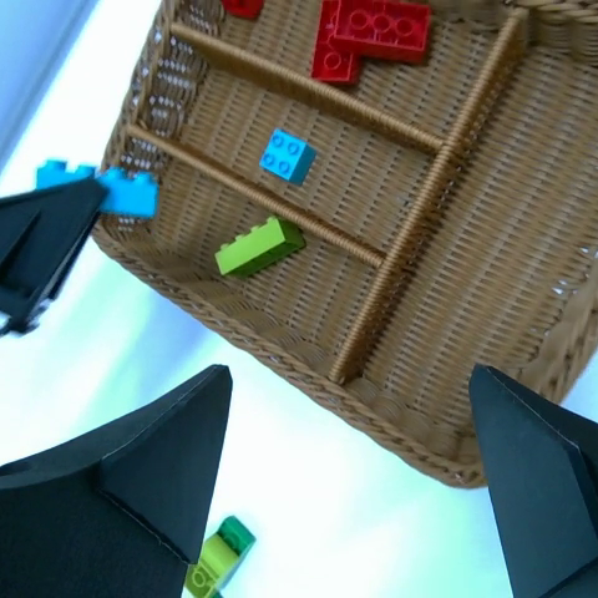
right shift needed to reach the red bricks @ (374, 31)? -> Yes.
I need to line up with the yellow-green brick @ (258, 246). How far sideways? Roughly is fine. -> Roughly 7 cm to the left for the yellow-green brick @ (258, 246).
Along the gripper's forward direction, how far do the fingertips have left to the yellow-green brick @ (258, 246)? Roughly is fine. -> Still 20 cm.
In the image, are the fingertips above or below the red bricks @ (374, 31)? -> The fingertips appear below the red bricks @ (374, 31) in the image.
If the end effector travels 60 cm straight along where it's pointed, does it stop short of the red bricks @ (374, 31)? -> No.
